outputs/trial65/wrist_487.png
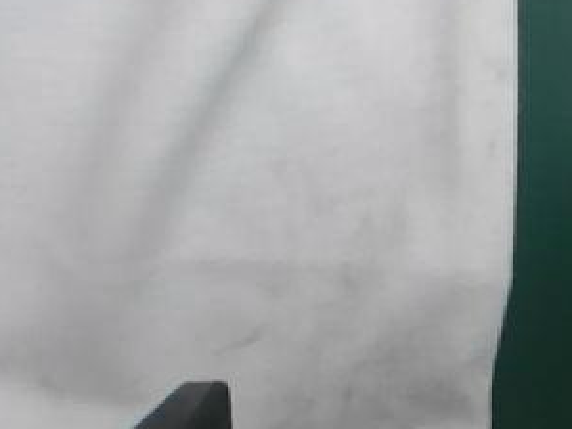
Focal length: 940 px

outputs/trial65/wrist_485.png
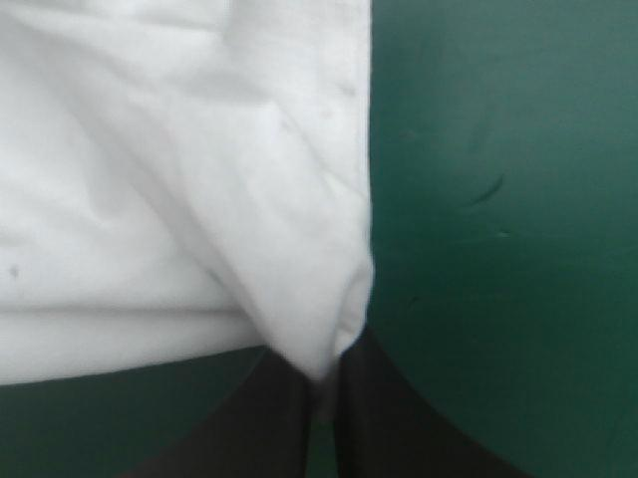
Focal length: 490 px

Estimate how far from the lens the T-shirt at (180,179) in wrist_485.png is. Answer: 10.6 cm
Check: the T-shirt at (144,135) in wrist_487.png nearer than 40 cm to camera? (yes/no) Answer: yes
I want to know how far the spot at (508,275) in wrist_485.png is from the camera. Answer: 11.5 cm
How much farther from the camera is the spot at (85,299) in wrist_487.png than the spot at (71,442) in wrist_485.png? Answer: 3.1 cm
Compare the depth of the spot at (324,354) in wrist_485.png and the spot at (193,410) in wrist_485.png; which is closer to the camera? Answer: the spot at (324,354) in wrist_485.png
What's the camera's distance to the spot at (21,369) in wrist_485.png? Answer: 12.8 cm
